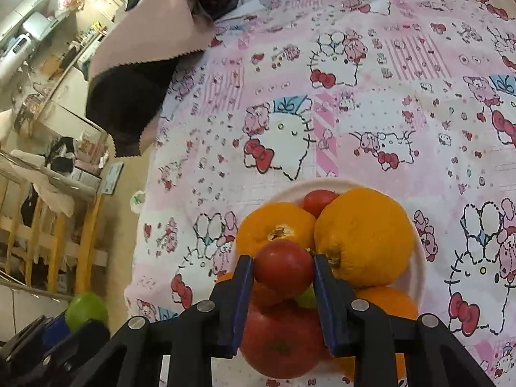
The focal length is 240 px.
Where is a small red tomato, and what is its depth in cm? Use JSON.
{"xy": [282, 264], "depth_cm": 11.3}
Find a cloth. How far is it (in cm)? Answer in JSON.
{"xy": [435, 80], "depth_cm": 23.6}
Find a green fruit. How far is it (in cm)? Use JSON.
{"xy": [91, 302], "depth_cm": 9.8}
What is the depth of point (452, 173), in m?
0.204
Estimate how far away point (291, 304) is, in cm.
16.3
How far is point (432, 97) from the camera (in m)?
0.233
